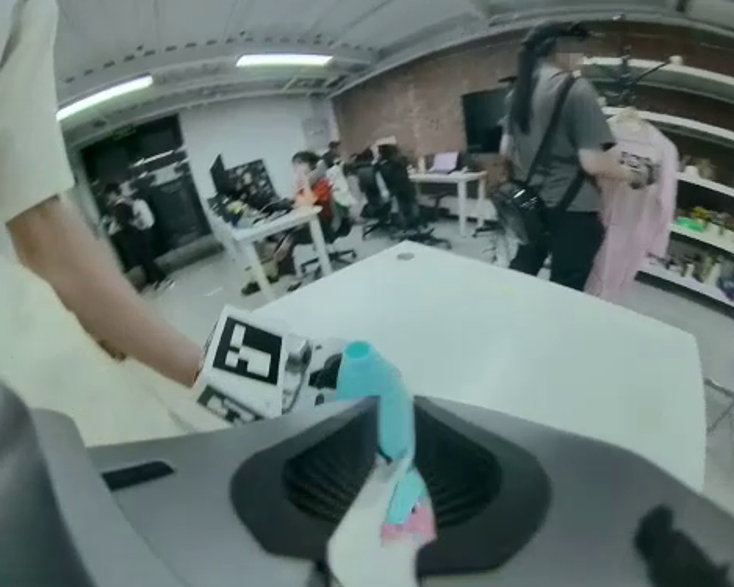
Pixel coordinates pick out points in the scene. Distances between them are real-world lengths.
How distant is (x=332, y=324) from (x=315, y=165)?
2.216 metres

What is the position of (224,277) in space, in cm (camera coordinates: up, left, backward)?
(21.0, 204.0, -314.5)

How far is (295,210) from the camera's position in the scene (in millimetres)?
1771

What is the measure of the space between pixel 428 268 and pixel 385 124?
4.744 m

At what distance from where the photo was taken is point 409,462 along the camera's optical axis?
0.694 ft

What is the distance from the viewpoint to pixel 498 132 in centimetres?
225.3

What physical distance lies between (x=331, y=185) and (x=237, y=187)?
0.898m

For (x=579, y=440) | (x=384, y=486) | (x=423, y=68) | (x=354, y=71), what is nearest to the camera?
(x=579, y=440)

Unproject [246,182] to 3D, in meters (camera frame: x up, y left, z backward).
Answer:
(0.763, 0.854, -1.477)

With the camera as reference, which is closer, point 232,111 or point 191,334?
point 191,334

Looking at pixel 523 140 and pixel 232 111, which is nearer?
pixel 523 140

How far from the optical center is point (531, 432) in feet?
0.199

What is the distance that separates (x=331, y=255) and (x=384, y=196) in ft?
3.587

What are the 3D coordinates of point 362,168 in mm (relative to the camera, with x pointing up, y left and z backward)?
(1553, 80, -2713)

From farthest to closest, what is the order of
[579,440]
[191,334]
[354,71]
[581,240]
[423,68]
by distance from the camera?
[354,71]
[423,68]
[191,334]
[581,240]
[579,440]

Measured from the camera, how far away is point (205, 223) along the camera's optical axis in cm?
446.7

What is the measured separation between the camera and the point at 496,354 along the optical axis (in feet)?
1.040

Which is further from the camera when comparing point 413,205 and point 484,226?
point 484,226

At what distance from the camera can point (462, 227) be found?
116.79 inches

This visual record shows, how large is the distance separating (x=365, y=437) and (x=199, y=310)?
3.010m

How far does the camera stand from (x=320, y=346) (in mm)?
257

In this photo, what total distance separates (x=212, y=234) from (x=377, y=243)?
150.15 inches

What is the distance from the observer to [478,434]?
0.222 ft
